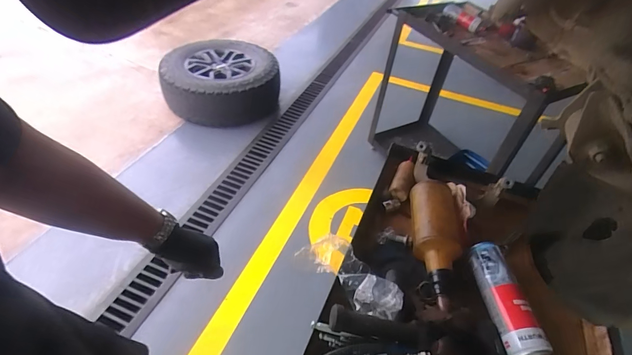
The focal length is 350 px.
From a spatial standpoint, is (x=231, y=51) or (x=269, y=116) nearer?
(x=269, y=116)

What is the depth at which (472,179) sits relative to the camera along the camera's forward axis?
2.719 feet

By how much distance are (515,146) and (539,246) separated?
1062 mm

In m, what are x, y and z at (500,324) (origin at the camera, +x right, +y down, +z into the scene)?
(0.300, 0.238, 0.562)

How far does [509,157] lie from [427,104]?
1.37 metres

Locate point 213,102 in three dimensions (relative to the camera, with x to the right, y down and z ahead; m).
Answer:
(-0.650, -0.478, 2.192)

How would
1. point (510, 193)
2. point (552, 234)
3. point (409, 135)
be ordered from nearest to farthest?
1. point (552, 234)
2. point (510, 193)
3. point (409, 135)

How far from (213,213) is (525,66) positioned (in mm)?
1568

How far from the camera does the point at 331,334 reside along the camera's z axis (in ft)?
1.71

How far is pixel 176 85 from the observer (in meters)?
2.20

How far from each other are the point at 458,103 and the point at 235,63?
1.64 meters

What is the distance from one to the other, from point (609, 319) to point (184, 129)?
2.33 meters

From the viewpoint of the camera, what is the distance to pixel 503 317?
562 millimetres

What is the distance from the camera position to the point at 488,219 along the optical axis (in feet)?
2.51

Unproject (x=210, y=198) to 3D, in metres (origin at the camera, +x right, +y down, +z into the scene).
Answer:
(-0.565, 0.114, 1.862)

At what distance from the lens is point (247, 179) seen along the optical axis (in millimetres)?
1994

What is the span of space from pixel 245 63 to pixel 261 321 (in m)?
1.79

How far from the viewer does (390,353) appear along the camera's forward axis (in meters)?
0.48

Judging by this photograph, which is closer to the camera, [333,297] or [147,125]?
[333,297]

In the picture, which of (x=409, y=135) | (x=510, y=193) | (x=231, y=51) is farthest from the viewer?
(x=231, y=51)

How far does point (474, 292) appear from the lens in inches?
24.62

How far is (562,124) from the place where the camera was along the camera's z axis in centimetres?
57.3
